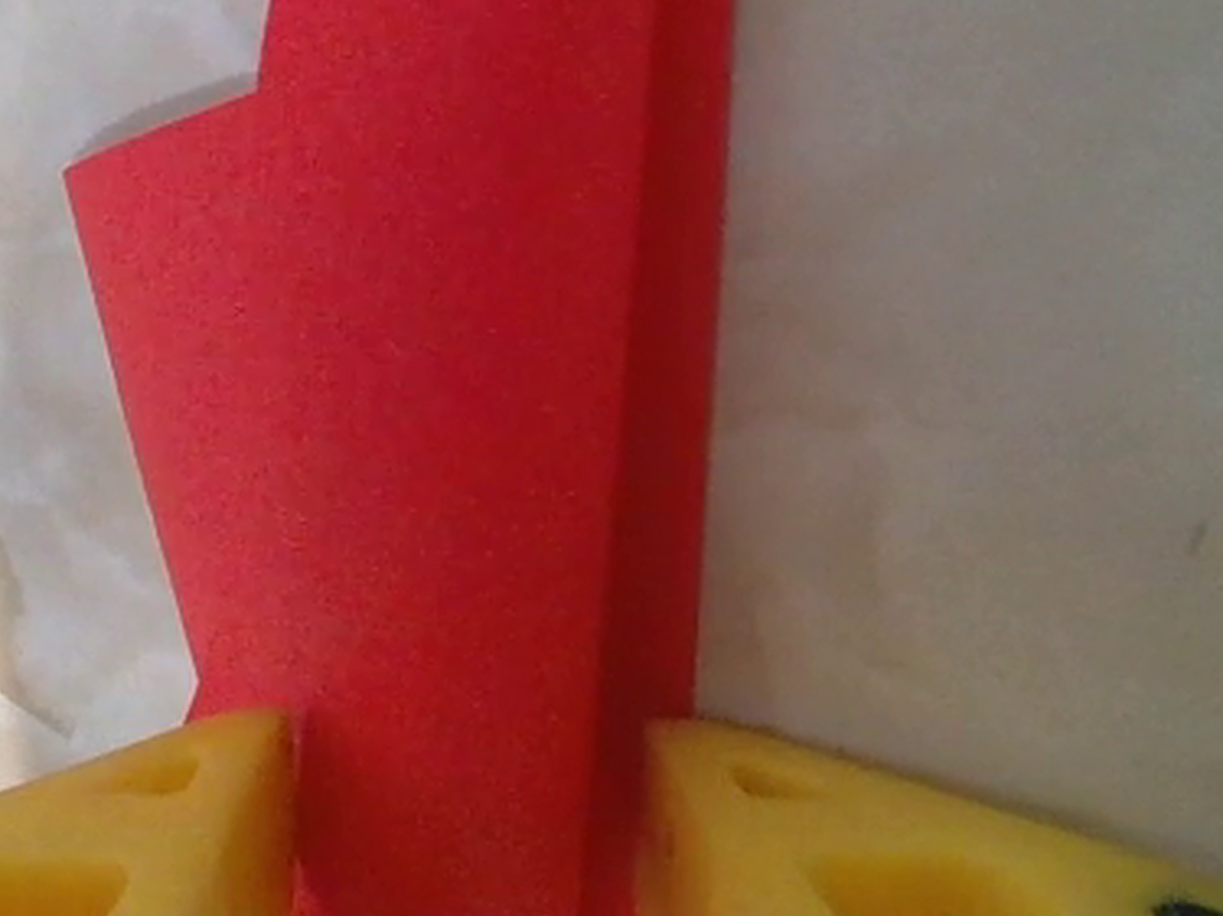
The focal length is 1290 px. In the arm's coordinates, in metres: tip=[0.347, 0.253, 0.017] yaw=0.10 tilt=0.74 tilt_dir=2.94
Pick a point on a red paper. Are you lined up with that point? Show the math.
Red paper: pixel (409, 278)
Where the gripper would land if lowered straight down: (483, 772)
Error right in the picture ≈ -0.007 m
Error up in the picture ≈ 0.036 m
Picture right, in the arm's axes = (cos(yaw), sin(yaw)) = (cos(0.10), sin(0.10)) = (0.995, 0.100)
Picture up, in the arm's axes = (-sin(yaw), cos(yaw)) = (-0.100, 0.995)
Move = error right × picture right + error up × picture up = -0.007 × (0.995, 0.100) + 0.036 × (-0.100, 0.995) = (-0.011, 0.035) m
Target = tip + move = (0.347, 0.253) + (-0.011, 0.035) = (0.336, 0.288) m
Length of the move = √((-0.011)² + 0.035²) = 0.037 m
Lined up (within 0.02 m)? 0.037 ≥ 0.02, so no
